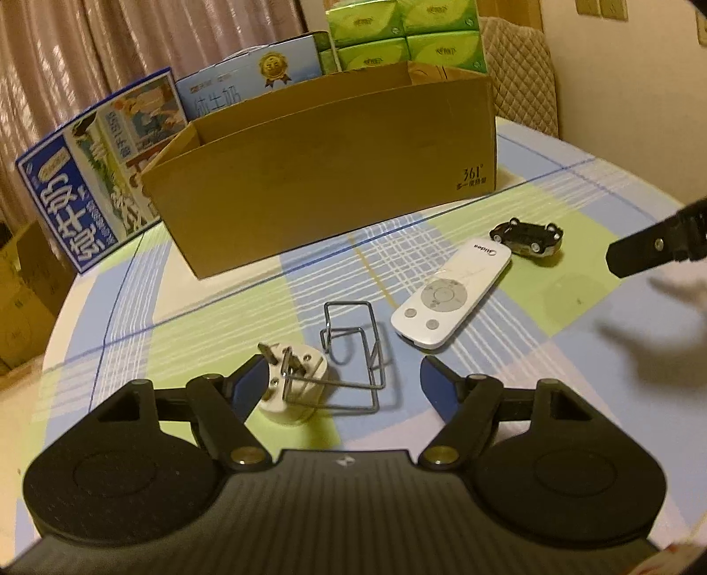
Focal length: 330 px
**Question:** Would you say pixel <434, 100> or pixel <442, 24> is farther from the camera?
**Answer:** pixel <442, 24>

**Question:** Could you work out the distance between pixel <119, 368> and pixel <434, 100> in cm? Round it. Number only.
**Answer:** 37

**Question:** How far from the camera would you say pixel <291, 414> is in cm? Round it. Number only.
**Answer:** 18

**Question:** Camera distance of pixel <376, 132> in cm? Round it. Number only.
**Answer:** 26

